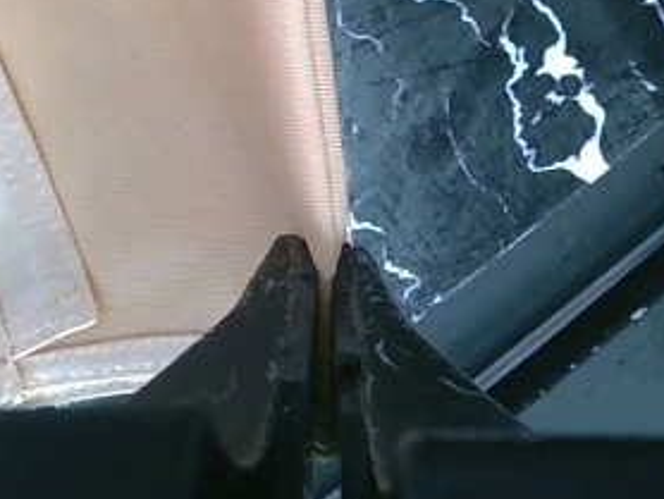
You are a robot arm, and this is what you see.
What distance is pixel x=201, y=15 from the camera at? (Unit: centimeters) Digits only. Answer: 16.5
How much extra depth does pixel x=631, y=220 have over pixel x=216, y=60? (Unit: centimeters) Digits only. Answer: 10.0
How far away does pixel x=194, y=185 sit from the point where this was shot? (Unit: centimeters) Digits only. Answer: 17.9
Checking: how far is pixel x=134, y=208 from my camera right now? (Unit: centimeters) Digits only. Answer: 18.6
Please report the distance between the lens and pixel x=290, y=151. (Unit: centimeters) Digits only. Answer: 15.8
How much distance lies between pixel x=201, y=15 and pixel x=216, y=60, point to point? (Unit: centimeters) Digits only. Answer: 0.9
